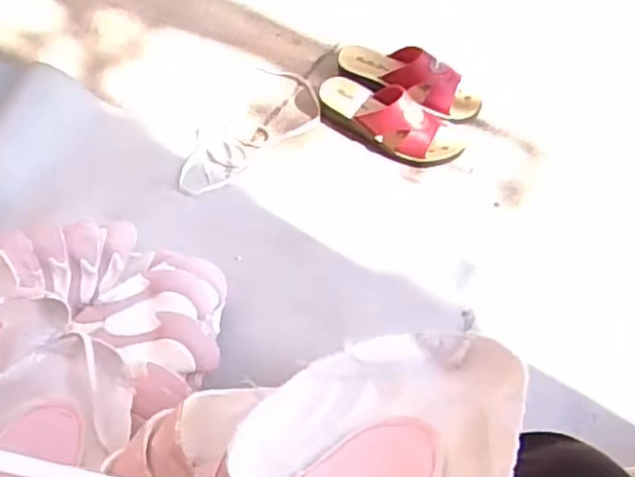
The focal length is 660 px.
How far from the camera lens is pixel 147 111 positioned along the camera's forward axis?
100.1 centimetres

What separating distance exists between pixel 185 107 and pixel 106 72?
0.153m

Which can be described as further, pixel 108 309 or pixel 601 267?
pixel 601 267

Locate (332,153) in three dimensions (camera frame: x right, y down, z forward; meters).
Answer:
(0.021, -0.124, 0.961)

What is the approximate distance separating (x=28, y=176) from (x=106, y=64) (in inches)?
10.04

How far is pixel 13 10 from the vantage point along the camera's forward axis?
1120 millimetres

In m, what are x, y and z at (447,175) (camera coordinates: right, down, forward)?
(0.187, -0.090, 0.958)

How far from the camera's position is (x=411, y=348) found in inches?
17.24

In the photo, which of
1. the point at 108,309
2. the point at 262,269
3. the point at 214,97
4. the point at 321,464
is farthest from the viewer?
the point at 214,97

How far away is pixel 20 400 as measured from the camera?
0.578 metres

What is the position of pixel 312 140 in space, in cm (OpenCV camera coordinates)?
(-0.7, -14.4, 97.3)

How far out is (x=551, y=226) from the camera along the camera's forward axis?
0.974 m

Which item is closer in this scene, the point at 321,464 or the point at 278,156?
the point at 321,464

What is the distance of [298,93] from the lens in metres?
1.027

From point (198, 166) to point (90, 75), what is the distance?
26.6cm

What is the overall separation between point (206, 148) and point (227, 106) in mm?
89

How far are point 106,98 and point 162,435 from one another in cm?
65.8

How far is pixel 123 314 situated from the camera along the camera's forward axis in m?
0.708

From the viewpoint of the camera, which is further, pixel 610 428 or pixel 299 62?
pixel 299 62

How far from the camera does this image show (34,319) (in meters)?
0.615

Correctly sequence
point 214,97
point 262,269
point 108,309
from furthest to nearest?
point 214,97
point 262,269
point 108,309

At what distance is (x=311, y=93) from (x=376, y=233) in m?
0.269

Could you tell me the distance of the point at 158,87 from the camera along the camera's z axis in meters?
1.032
